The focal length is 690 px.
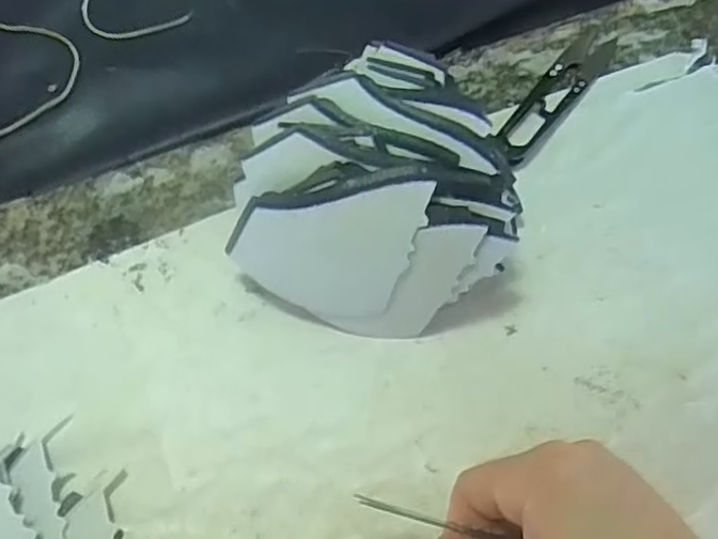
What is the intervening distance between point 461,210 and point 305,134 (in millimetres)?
76

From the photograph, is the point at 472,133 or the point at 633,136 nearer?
the point at 472,133

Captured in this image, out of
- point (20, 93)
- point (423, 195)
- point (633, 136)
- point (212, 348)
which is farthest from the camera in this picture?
point (20, 93)

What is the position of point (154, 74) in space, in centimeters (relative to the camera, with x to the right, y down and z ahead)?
(-11.7, -11.2, 39.8)

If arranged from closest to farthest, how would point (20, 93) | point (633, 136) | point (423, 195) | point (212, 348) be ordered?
point (423, 195) < point (212, 348) < point (633, 136) < point (20, 93)

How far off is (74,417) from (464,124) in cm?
21.7

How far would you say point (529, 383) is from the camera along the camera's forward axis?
311mm

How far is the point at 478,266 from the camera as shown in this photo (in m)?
0.291

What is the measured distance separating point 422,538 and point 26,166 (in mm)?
282

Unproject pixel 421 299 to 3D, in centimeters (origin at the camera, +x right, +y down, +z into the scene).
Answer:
(2.7, 1.3, 30.0)

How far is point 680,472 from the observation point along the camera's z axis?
29.6 centimetres

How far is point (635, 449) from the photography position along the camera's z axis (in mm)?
300

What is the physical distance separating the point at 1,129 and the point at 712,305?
37.8cm

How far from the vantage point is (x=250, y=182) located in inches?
12.07

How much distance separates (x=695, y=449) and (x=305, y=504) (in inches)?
6.65

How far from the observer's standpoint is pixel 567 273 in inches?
12.96

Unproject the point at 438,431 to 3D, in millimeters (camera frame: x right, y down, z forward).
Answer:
(35, 71, 303)

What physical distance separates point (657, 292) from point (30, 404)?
0.292 m

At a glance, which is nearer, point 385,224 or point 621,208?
point 385,224

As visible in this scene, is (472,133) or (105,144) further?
(105,144)

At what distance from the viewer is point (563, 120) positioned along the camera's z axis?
0.359 m

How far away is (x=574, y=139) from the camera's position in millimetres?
356

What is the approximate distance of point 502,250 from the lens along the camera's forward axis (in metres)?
0.290
